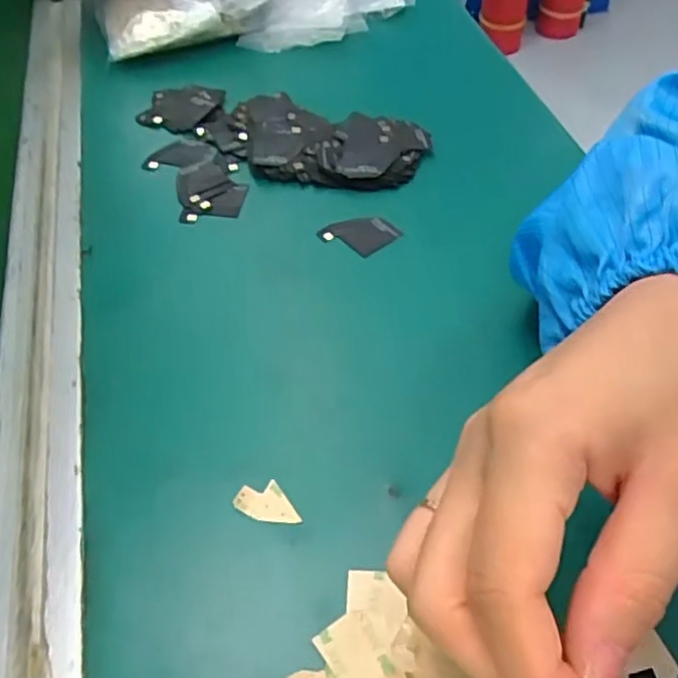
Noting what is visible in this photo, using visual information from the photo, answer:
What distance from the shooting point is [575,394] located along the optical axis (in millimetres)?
162

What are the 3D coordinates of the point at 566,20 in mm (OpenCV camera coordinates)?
(669, -938, 1923)

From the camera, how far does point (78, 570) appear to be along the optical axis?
0.843 feet

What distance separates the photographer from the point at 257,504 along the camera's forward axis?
0.268 meters

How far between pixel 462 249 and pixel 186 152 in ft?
0.597

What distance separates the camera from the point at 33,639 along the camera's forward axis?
241 mm

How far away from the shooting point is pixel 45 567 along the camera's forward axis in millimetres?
258

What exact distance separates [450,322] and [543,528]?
19.1 centimetres

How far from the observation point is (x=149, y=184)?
0.398 metres

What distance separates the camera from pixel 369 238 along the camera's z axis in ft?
1.194

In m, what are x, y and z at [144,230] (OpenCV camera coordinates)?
(-0.105, -0.059, 0.372)

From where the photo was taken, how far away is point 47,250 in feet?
1.191

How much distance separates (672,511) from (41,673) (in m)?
0.204

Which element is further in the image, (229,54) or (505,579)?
(229,54)

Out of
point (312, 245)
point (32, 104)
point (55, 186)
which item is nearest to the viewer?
point (312, 245)

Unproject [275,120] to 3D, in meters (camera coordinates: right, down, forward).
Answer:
(-0.039, -0.137, 0.419)

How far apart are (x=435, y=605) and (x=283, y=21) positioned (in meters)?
0.454

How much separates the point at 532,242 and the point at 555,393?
0.435ft

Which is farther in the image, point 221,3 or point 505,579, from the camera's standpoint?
point 221,3

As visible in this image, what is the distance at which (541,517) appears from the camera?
0.152 metres

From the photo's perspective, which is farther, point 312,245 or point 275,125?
point 275,125

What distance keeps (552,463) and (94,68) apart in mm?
442

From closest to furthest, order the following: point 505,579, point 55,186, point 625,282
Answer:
1. point 505,579
2. point 625,282
3. point 55,186
